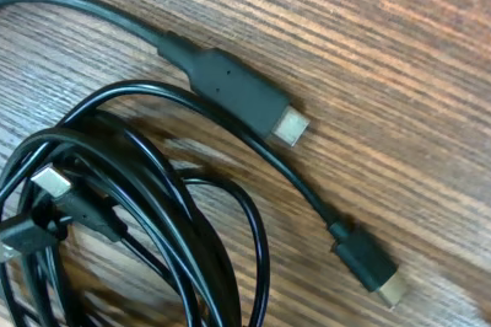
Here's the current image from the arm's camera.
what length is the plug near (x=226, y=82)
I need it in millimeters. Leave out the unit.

43

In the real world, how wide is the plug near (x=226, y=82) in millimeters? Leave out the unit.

11

